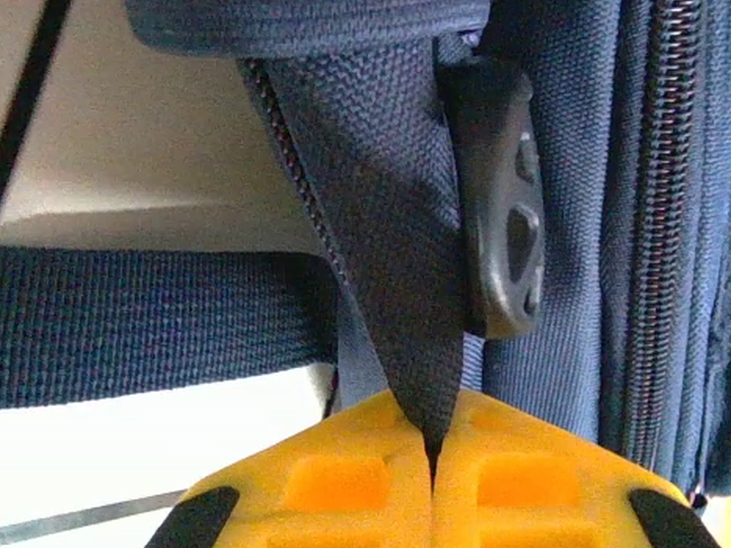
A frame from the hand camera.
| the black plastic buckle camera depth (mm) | 73 |
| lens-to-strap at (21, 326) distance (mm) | 90 |
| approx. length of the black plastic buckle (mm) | 35 |
